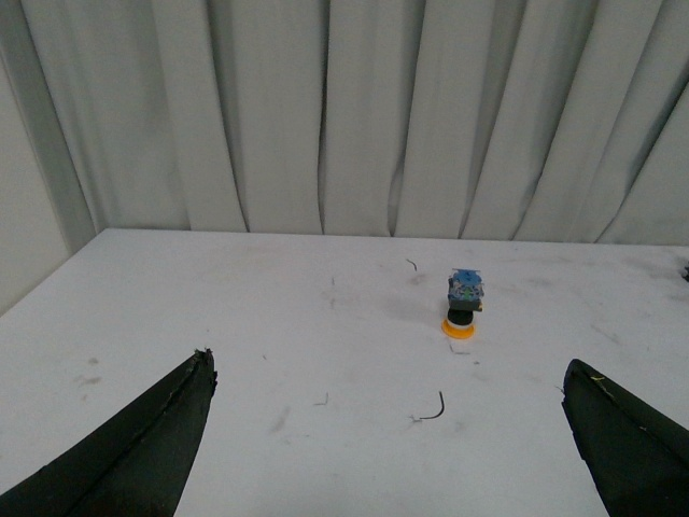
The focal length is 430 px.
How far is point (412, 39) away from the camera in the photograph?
0.53 metres

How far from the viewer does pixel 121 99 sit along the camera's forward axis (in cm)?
57.9

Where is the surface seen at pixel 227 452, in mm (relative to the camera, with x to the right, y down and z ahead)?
(-99, 159, 362)

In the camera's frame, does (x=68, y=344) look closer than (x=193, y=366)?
No

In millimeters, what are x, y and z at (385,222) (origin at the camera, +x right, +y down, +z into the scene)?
(66, -68, 691)

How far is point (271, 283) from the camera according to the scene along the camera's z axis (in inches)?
23.08

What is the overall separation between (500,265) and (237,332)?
392 millimetres

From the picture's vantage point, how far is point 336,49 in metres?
0.53

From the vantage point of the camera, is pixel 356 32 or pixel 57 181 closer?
pixel 356 32

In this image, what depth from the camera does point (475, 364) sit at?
18.23 inches

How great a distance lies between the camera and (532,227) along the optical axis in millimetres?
683

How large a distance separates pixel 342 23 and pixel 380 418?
44.5 centimetres

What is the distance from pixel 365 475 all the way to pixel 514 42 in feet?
1.70

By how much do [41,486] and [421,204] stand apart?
2.092 ft

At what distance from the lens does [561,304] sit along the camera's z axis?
0.56m

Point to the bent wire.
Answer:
[441, 407]

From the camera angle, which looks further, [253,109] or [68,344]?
[253,109]

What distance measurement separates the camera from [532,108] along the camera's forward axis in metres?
0.57
